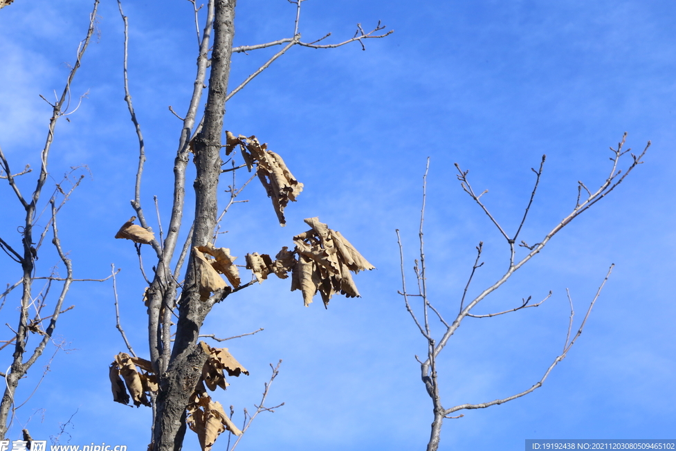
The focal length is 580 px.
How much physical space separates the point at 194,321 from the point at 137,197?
1.01 m

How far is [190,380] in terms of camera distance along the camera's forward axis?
271 centimetres

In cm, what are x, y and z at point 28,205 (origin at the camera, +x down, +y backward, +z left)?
(-17, -514, 274)

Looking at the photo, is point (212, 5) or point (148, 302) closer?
point (148, 302)

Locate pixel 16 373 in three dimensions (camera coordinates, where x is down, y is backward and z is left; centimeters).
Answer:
(123, -482, 267)

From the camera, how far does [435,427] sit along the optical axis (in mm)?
3012

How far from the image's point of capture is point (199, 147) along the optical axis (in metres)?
3.18

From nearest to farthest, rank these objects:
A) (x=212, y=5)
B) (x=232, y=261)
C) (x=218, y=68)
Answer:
(x=232, y=261) < (x=218, y=68) < (x=212, y=5)

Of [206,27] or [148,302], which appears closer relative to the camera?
[148,302]

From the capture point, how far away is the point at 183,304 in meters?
2.88

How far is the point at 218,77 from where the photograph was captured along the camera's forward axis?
334 centimetres

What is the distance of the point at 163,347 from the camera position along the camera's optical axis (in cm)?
295

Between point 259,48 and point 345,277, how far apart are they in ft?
5.86

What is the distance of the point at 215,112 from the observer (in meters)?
3.22

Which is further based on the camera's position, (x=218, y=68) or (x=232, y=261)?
(x=218, y=68)

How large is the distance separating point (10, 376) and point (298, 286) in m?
3.37

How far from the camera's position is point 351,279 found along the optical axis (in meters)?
2.82

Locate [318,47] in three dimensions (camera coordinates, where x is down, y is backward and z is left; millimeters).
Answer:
(-1252, -4085, 137)

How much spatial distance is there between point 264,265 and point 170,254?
0.67 m

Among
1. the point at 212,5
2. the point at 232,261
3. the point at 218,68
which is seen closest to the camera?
the point at 232,261

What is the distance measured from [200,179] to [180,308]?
2.31 ft

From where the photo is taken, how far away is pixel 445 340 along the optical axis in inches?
127

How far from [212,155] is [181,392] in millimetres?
1240
